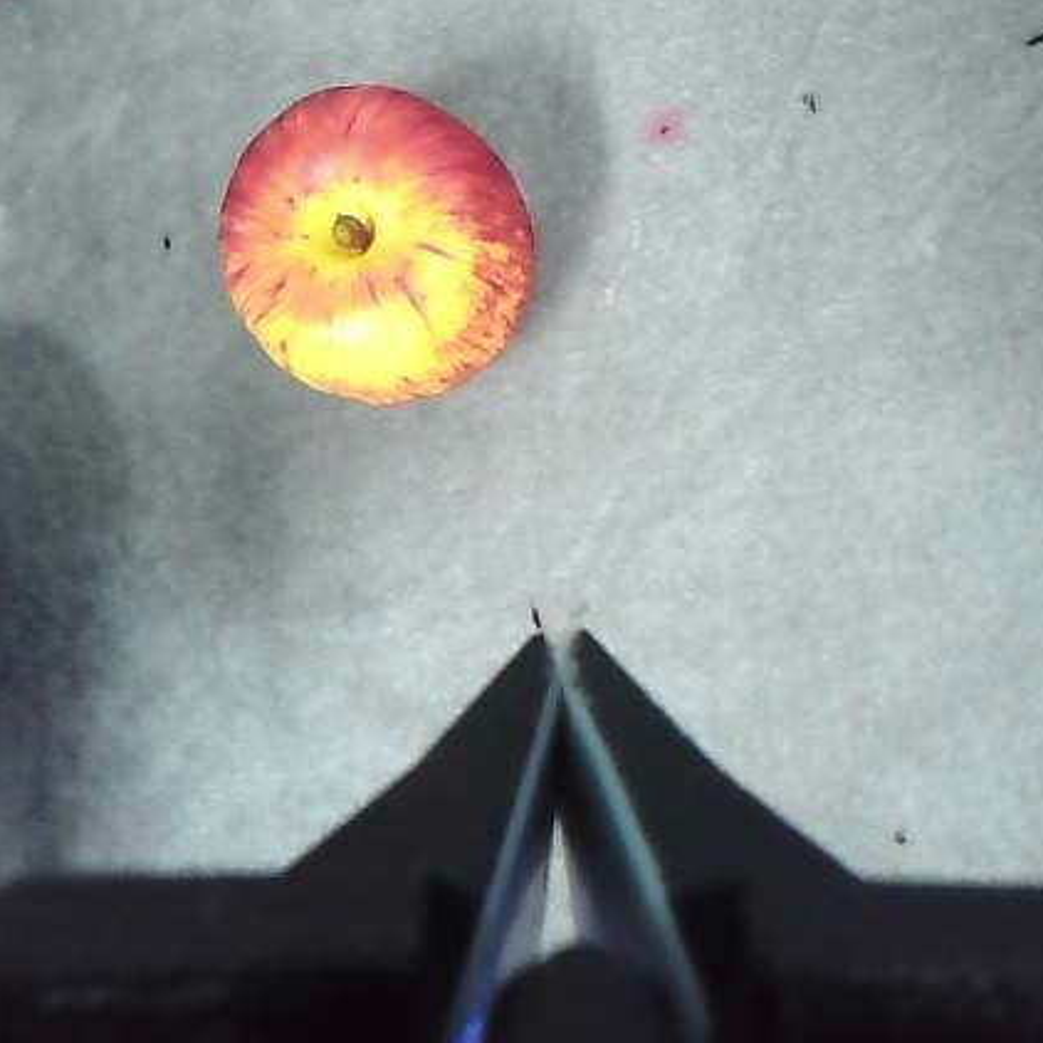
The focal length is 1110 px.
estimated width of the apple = 0.07m
